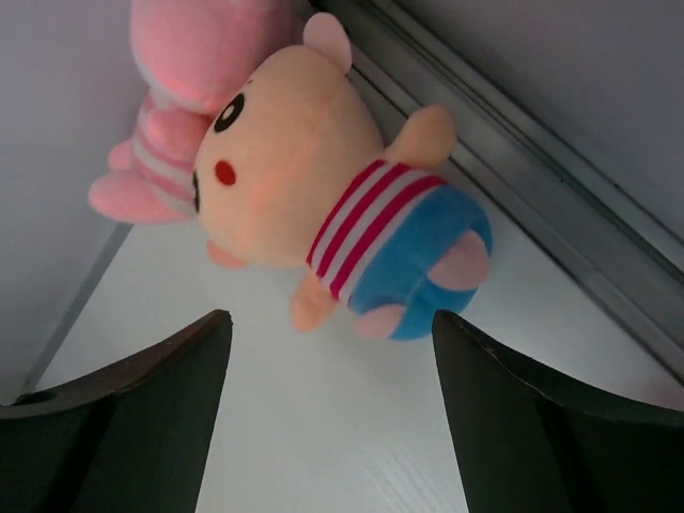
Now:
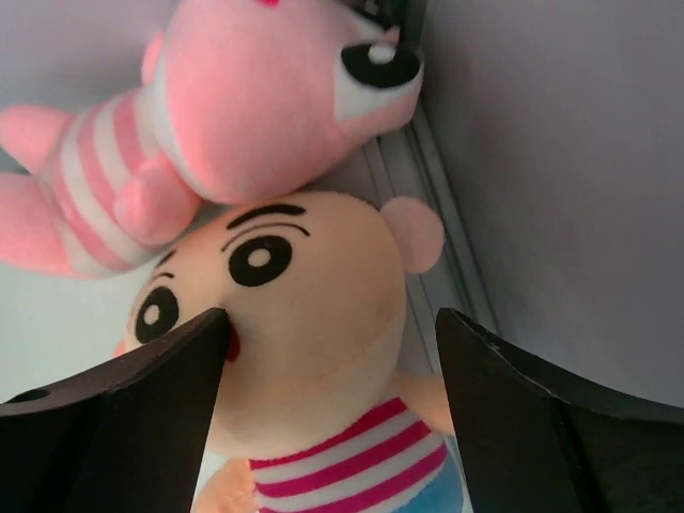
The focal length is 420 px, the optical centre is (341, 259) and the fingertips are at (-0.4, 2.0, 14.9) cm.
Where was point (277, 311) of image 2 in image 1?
[244, 135]
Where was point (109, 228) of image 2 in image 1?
[167, 168]
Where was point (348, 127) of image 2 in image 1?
[244, 3]
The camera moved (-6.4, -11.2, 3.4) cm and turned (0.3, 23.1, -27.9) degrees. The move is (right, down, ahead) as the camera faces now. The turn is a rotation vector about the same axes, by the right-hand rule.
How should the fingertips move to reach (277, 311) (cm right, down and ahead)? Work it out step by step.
Same point in image 1: (244, 135)
Lens distortion: small
With the camera's turn undone = (244, 135) rotated by (-0.3, -23.1, 27.9) degrees = (132, 37)
Parallax in y = 37 - 311 = -274 px
Pixels from centre = 37 - 259 = -222 px
Depth = (focal length * move down - pixels from centre * move ahead) / parallax = (420 * (-11.2) - (-222) * 3.4) / (-274) = (-4704 - (-754.8)) / (-274) = -3949.2 / (-274) = 14.4 cm
Right of the camera = (x - centre x) * depth / focal length = (277 - 341) * 14.4 / 420 = -2.2 cm
Down from the camera = (y - centre y) * depth / focal length = (311 - 259) * 14.4 / 420 = 1.8 cm
Offset = (right, down, depth) - fingertips = (-2.2, 1.8, 14.4) - (-0.4, 2.0, 14.9) = (-1.8, -0.2, -0.5) cm
Between the fingers? yes
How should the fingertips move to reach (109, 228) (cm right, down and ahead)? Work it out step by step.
Same point in image 1: (167, 168)
Lens distortion: small
With the camera's turn undone = (167, 168) rotated by (-0.3, -23.1, 27.9) degrees = (14, 8)
Parallax in y = 8 - 228 = -220 px
Pixels from centre = 8 - 259 = -251 px
Depth = (focal length * move down - pixels from centre * move ahead) / parallax = (420 * (-11.2) - (-251) * 3.4) / (-220) = (-4704 - (-853.4)) / (-220) = -3850.6 / (-220) = 17.5 cm
Right of the camera = (x - centre x) * depth / focal length = (109 - 341) * 17.5 / 420 = -9.7 cm
Down from the camera = (y - centre y) * depth / focal length = (228 - 259) * 17.5 / 420 = -1.3 cm
Offset = (right, down, depth) - fingertips = (-9.7, -1.3, 17.5) - (-0.4, 2.0, 14.9) = (-9.3, -3.3, 2.6) cm
Between the fingers? no
